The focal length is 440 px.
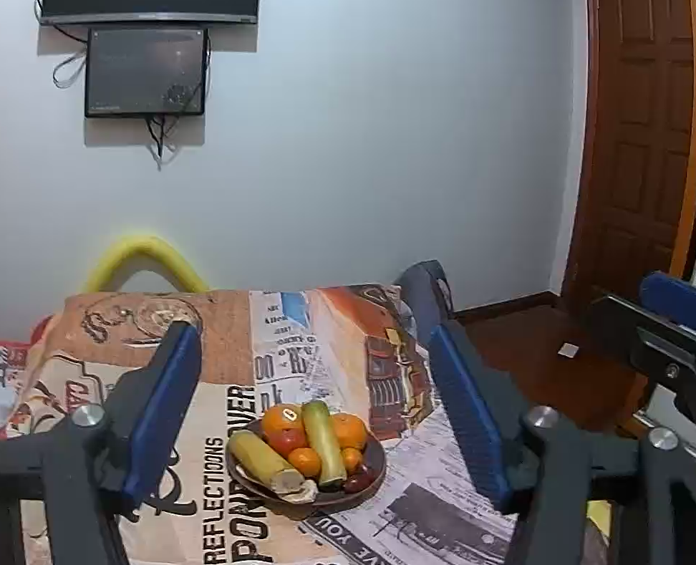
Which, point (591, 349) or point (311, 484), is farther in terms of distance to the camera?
point (591, 349)

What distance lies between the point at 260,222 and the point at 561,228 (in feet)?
5.508

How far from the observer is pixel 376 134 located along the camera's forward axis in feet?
5.299

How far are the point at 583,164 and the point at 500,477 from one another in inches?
94.48

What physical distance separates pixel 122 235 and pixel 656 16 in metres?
2.506

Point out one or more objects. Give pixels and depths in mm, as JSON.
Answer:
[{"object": "dark round plate", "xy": [373, 473], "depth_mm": 486}, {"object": "long green fruit", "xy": [323, 442], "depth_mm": 493}, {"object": "newspaper-print cloth", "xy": [245, 542], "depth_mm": 386}, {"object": "wooden door", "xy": [638, 154], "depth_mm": 1739}]

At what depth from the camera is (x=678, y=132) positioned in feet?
4.946

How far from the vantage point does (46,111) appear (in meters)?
1.103

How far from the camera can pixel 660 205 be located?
1.679 m

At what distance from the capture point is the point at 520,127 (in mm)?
1913

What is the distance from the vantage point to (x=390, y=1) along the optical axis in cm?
143.4

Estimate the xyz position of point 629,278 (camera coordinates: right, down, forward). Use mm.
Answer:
(1419, 35, 1903)

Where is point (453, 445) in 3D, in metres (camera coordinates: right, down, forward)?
(0.144, 0.225, 0.560)

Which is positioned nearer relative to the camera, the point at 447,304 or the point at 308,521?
the point at 308,521

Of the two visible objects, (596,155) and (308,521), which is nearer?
(308,521)

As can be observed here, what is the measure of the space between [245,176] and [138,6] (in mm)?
695

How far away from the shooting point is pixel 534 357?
1.902 m

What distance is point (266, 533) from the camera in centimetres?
40.9
